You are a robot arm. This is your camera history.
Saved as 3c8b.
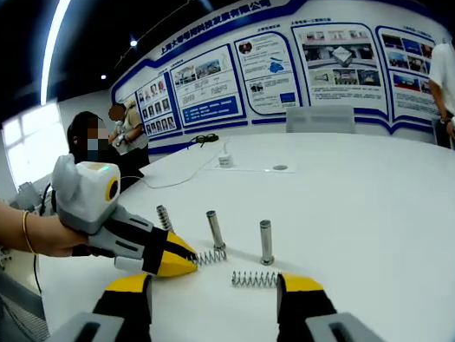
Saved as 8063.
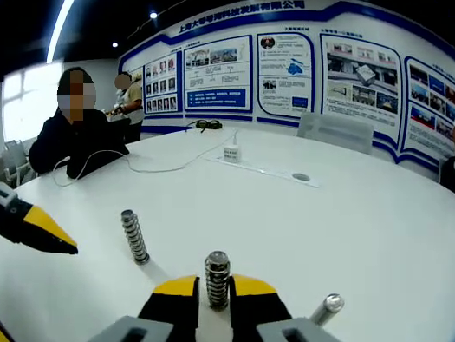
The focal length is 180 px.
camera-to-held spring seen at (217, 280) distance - 9.7 cm
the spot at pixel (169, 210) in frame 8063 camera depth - 24.4 cm
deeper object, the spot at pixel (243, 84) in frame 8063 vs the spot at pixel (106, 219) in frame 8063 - The spot at pixel (243, 84) in frame 8063
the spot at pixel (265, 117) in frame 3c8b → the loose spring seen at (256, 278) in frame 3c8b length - 226.9 cm
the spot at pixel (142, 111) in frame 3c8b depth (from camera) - 341.7 cm
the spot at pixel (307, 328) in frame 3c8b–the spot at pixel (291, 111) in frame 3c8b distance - 114.5 cm
